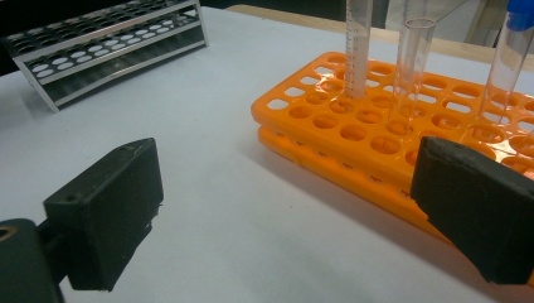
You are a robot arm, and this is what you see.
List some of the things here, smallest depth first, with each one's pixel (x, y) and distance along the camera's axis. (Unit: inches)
- clear test tube: [516, 33], 5.8 in
- clear test tube: [417, 30], 5.9 in
- clear test tube: [358, 11], 7.0 in
- orange test tube rack: [307, 119], 8.0 in
- metal test tube rack: [67, 59], 13.6 in

